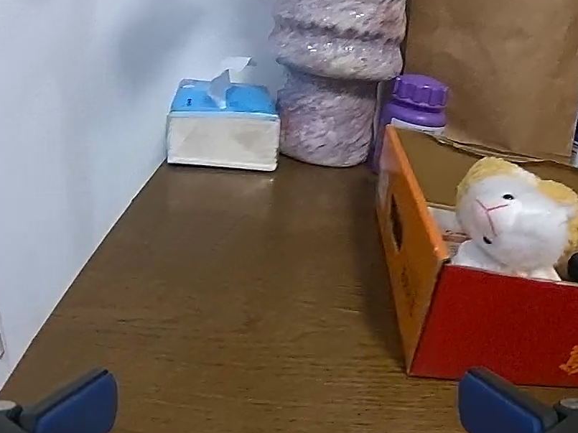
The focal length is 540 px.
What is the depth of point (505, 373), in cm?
26.3
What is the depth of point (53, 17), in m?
0.579
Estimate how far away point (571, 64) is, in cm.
49.0
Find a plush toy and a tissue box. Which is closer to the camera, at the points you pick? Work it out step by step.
Plush toy: at (521, 223), depth ~ 27.2 cm
Tissue box: at (238, 129), depth ~ 46.9 cm
Compare the depths: 27.2 < 46.9
Closer: plush toy
